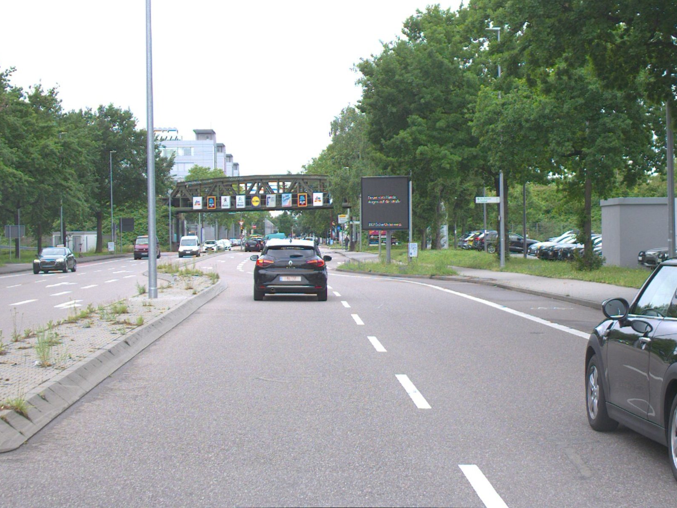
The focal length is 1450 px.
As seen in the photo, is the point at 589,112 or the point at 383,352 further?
the point at 589,112

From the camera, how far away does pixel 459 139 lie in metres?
66.1

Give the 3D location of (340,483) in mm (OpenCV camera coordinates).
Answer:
(15, 1408, 8974)

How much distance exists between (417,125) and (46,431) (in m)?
57.9

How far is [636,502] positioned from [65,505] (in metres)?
3.30

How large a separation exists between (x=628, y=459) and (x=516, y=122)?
39557 mm

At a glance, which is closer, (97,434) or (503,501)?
(503,501)

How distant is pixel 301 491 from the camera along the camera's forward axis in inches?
342

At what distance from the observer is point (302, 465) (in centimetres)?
966

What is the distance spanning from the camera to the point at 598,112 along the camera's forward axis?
155ft

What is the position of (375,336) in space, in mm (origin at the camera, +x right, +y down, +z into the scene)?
(567, 1236, 21899)

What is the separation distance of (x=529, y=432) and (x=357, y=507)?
3.55 meters

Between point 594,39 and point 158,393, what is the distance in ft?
54.3

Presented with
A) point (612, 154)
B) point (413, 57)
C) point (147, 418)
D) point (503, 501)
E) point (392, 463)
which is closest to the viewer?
point (503, 501)

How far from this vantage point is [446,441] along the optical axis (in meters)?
10.8

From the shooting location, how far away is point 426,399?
13.5 meters

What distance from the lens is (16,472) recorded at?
935 centimetres

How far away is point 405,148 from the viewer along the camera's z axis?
219 feet

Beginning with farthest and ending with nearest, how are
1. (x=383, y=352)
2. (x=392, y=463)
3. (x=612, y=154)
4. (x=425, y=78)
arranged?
(x=425, y=78), (x=612, y=154), (x=383, y=352), (x=392, y=463)

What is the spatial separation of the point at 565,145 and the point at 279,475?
38826 mm

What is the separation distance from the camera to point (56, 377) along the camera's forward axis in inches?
532

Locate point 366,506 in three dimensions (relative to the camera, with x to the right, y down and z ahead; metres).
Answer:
(0.16, 1.42, 8.24)

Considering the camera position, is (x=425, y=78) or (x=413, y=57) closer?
(x=425, y=78)
